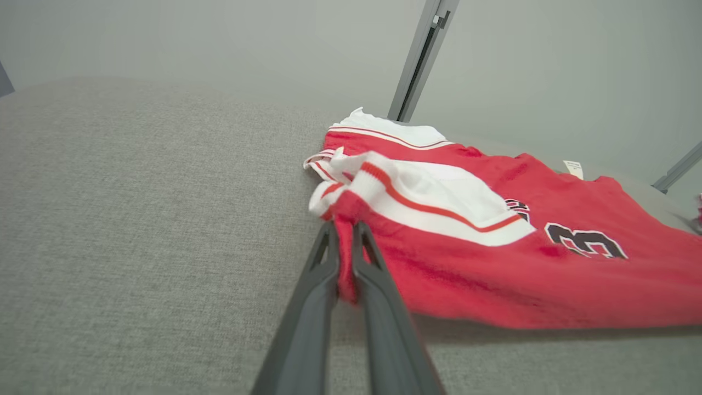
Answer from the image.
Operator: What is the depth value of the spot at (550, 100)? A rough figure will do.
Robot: I'd estimate 69 cm.
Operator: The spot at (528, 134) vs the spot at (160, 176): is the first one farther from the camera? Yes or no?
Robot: yes
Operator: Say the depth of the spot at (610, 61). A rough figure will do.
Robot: Approximately 63 cm.
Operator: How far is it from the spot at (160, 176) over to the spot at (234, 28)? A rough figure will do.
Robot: approx 53 cm
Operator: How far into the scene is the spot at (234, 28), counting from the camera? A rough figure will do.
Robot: Roughly 56 cm.
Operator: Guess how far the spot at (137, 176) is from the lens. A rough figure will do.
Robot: The depth is 19 cm.
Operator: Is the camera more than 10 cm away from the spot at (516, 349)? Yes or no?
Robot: yes
